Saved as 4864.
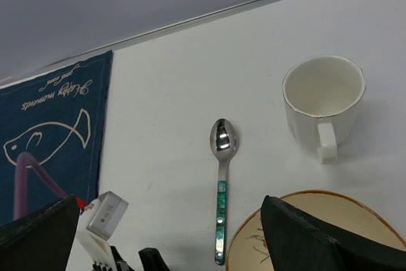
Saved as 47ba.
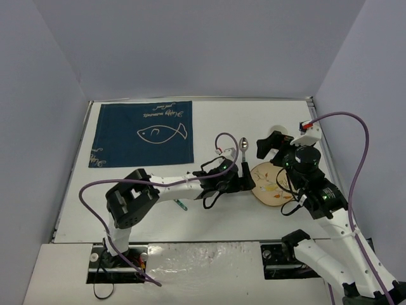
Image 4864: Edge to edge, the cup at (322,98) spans 3.2in.
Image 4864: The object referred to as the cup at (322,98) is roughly 4.7in long.
